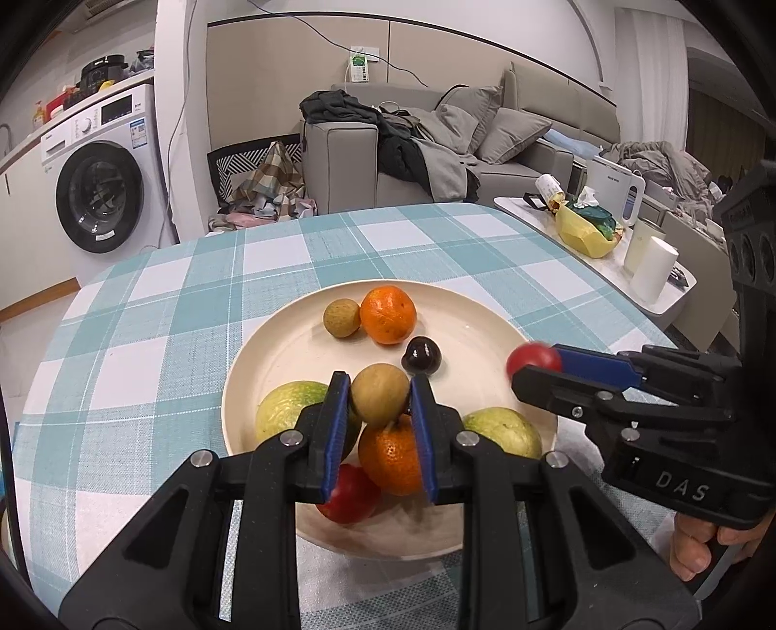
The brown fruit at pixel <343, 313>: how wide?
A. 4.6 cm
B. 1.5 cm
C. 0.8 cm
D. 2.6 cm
D

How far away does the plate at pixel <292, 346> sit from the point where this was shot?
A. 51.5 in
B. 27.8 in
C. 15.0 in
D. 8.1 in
D

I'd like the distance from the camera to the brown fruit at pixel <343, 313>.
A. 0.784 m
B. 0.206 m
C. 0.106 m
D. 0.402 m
B

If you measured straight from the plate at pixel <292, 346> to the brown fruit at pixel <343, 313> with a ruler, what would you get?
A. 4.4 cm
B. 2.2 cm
A

